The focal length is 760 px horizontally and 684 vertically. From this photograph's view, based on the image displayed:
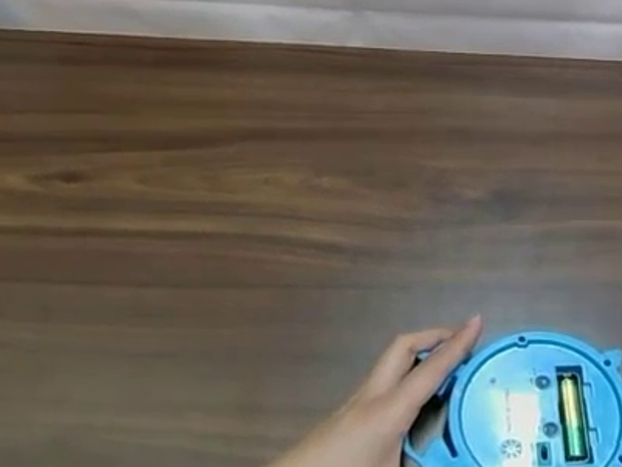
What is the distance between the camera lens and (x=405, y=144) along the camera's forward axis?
59.2 cm

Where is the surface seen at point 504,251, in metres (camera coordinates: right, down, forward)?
(0.135, 0.016, 0.529)

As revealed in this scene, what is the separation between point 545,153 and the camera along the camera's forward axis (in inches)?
22.39

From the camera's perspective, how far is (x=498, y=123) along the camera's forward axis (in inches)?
23.44

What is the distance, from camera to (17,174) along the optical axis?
63.0 centimetres

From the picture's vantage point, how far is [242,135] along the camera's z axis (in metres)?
0.62

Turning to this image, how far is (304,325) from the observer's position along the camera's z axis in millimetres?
519

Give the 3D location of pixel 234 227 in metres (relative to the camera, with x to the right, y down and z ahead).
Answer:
(-0.051, -0.007, 0.570)

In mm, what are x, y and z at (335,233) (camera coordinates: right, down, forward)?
(18, 0, 555)

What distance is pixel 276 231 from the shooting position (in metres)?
0.56

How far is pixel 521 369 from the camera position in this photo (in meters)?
0.45

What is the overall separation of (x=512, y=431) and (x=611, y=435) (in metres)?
0.06

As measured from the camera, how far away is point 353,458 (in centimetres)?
40.8
